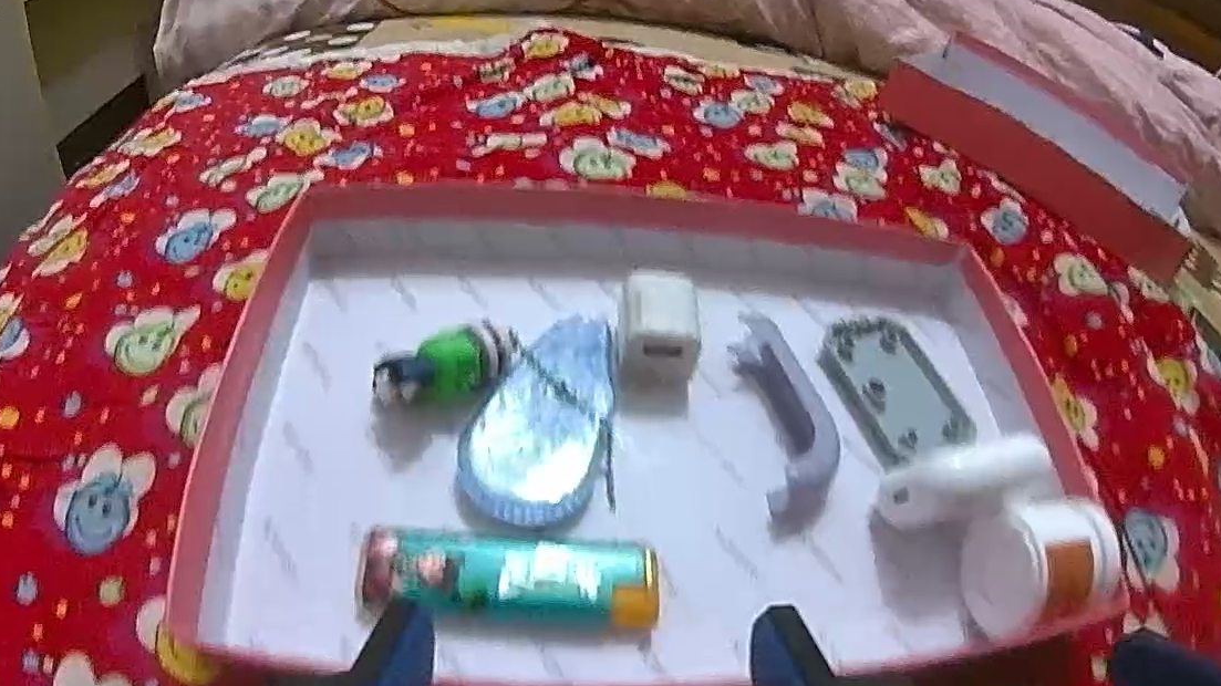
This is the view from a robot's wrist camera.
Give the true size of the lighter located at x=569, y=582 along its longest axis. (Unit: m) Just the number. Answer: 0.078
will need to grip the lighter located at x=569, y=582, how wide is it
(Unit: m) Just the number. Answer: 0.021
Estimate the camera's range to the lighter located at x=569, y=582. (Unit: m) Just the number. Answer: 0.175
